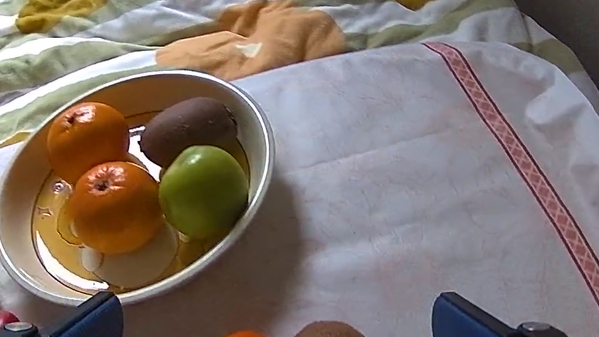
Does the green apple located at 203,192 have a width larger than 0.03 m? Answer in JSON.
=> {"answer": true}
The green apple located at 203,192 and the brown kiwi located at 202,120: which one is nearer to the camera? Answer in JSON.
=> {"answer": "green apple"}
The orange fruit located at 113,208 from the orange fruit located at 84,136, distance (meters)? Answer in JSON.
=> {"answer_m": 0.067}
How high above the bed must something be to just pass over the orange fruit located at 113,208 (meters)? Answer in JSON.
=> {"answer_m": 0.051}
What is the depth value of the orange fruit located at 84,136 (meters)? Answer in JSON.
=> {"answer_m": 0.309}
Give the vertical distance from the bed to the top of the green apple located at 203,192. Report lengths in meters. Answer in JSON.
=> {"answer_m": 0.055}
